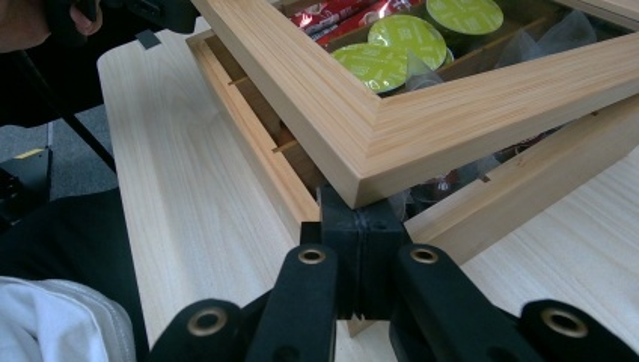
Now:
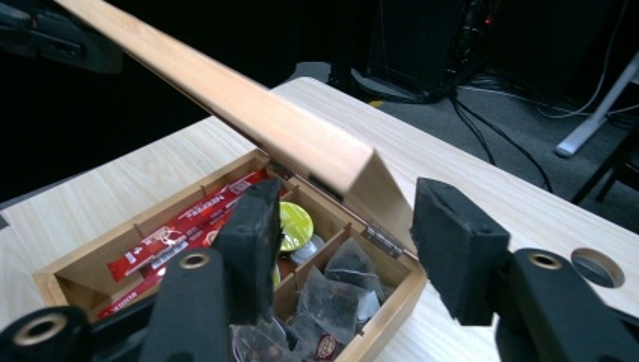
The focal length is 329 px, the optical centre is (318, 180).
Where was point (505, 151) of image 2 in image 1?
out of view
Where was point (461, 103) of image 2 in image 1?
out of view
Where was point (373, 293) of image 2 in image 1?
hidden
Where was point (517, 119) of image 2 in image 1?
out of view
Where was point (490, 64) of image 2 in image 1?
out of view
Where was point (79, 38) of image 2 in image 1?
moved
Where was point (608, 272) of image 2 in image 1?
out of view
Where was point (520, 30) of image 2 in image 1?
out of view
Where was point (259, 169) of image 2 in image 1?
out of view
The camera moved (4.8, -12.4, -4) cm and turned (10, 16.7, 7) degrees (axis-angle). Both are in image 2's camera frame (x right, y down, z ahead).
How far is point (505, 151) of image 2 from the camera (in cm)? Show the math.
Match in image 1: out of view, so can't triangulate
Depth by eye ≈ 152.9 cm
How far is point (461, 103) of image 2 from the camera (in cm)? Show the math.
Match in image 1: out of view, so can't triangulate
Depth by eye ≈ 182.5 cm
